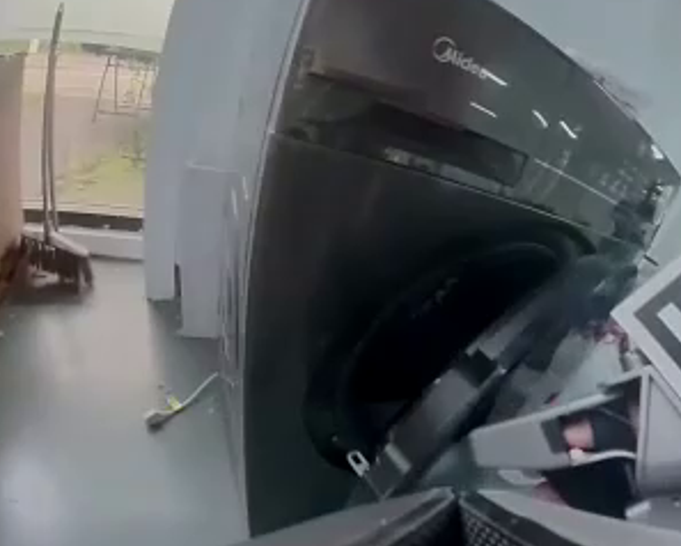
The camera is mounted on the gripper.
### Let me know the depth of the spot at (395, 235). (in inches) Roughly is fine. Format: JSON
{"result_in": 11}

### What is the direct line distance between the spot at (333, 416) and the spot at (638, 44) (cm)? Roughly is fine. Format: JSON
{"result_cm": 170}

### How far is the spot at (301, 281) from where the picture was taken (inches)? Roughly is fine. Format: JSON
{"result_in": 12}

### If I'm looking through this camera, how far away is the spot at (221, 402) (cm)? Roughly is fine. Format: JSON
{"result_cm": 88}

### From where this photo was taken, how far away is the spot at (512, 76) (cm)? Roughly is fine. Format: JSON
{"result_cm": 24}

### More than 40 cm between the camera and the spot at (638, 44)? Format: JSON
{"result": true}

